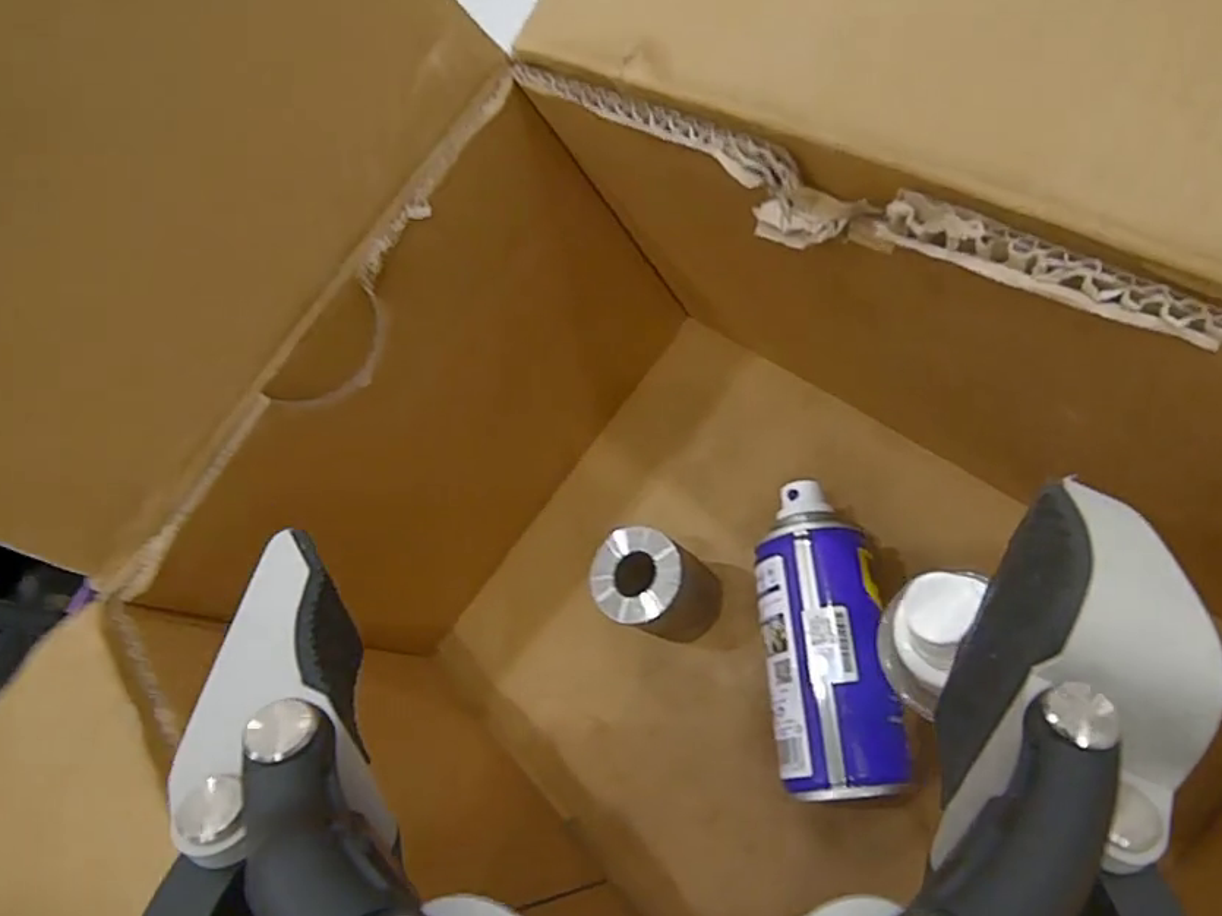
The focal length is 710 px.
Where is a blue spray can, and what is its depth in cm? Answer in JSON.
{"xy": [824, 672], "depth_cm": 23.0}
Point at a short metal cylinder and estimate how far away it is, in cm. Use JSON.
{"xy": [653, 584], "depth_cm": 26.0}
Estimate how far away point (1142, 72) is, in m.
0.13
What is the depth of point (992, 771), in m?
0.08
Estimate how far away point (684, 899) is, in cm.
26.7
